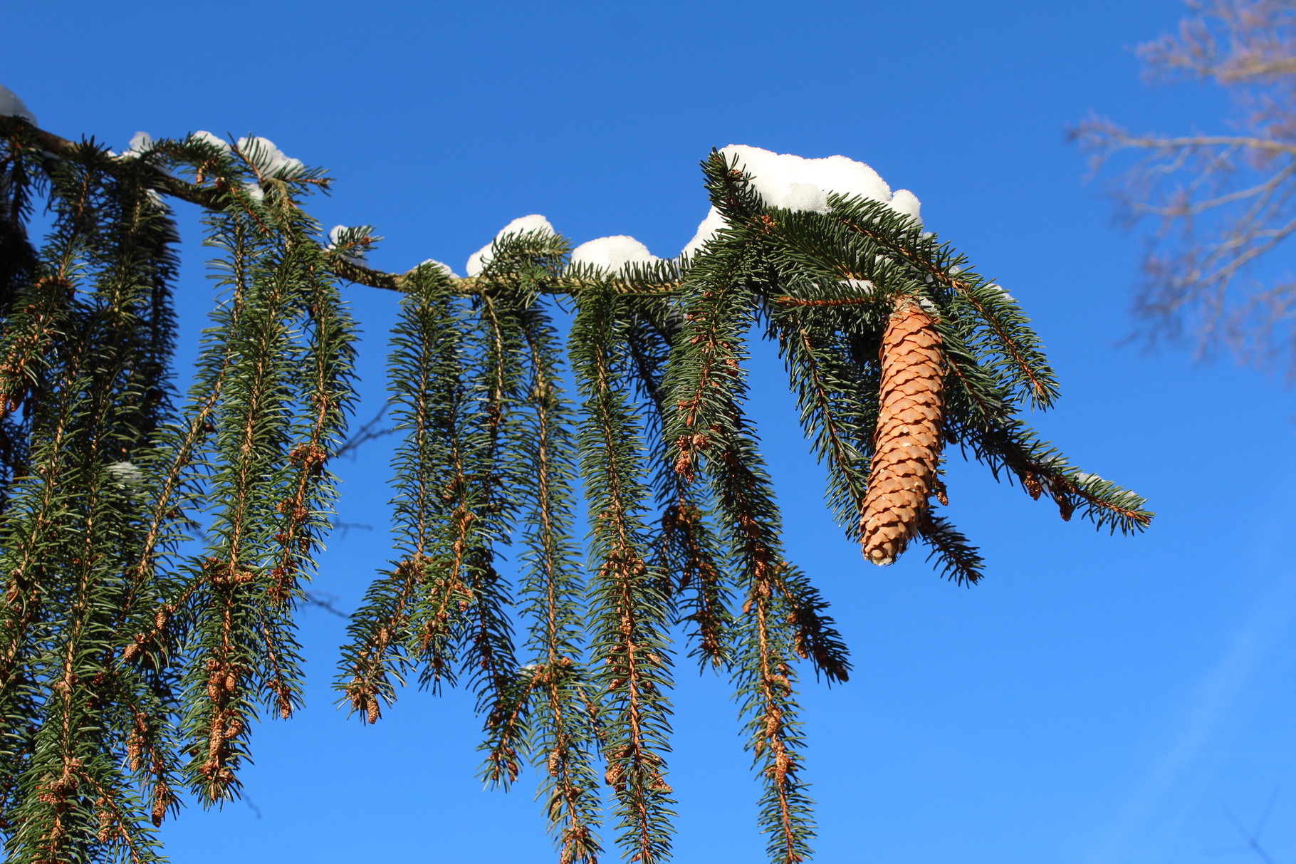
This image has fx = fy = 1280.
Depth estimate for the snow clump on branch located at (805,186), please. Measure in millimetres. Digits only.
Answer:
708
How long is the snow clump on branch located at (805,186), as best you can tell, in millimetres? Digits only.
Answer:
119
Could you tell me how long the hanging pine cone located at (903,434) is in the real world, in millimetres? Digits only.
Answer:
118
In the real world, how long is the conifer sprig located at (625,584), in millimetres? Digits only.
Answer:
286
